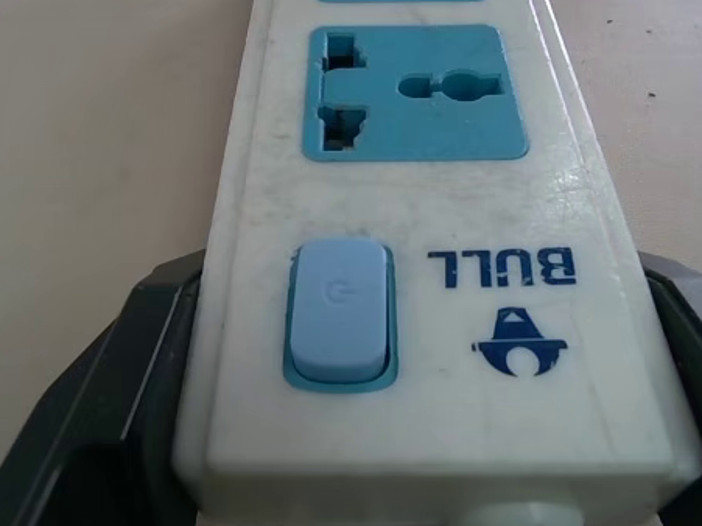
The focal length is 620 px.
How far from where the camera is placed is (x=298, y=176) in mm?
84

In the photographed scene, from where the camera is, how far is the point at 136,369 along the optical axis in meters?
0.065

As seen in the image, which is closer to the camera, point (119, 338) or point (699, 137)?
point (119, 338)

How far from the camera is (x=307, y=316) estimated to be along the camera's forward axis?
69 mm

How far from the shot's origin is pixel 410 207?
0.080m

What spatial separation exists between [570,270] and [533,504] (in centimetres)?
2.7

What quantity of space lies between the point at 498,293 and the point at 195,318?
0.119 feet

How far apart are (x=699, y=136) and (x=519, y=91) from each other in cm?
6.4

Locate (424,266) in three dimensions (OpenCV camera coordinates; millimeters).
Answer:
(9, 0, 75)

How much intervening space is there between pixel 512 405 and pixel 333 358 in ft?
0.064

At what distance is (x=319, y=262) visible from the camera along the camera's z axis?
73 mm

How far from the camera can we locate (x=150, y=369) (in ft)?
0.213

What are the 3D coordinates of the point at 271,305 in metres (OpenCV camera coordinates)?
(-0.009, 0.005, 0.072)

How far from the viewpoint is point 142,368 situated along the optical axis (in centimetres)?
6.5

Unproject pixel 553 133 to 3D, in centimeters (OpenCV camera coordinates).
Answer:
(2.9, -1.9, 8.8)

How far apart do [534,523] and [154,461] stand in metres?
0.041

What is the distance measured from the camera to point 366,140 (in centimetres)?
8.7

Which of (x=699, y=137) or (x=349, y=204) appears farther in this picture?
(x=699, y=137)

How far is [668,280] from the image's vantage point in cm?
7.7

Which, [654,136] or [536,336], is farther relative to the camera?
[654,136]

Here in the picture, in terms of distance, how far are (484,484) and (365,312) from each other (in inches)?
0.86
